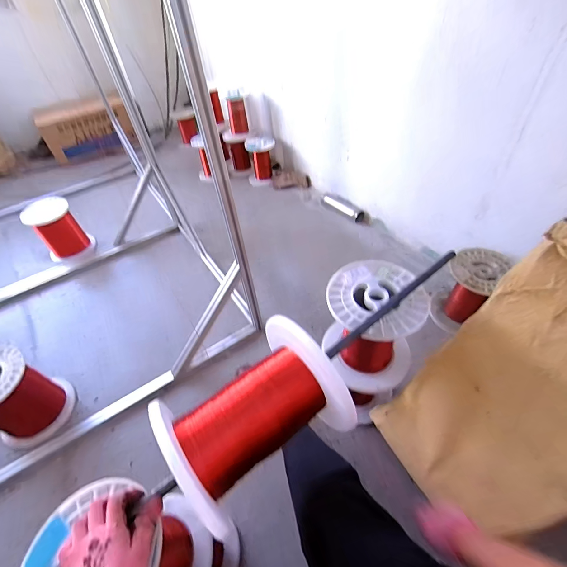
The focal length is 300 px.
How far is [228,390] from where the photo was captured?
0.449 meters

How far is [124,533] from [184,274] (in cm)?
109.0

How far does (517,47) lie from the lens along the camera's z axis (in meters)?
0.741

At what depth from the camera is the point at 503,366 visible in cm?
55.5

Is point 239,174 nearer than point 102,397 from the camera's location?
No

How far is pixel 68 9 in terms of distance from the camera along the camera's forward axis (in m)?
1.440

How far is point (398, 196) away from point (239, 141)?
1.040 m

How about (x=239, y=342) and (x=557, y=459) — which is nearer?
(x=557, y=459)

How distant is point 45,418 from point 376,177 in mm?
1457

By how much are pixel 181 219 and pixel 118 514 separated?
3.951ft

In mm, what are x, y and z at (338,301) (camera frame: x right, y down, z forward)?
(114, 37, 624)

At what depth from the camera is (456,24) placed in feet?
2.750

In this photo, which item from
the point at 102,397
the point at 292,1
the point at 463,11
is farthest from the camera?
the point at 292,1

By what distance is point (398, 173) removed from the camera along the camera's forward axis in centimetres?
122.1

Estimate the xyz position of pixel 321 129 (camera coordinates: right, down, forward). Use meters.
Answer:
(0.180, -0.725, 1.427)

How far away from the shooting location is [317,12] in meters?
1.175

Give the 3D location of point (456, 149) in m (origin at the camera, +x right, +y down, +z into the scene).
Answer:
(0.562, -0.435, 0.988)

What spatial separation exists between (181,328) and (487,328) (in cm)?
98.1

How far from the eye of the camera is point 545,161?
2.613 feet

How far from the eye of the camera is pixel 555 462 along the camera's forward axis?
508 mm

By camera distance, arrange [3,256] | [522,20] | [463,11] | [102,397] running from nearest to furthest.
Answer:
[522,20]
[463,11]
[102,397]
[3,256]

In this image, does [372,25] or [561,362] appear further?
[372,25]

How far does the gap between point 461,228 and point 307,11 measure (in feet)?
3.450
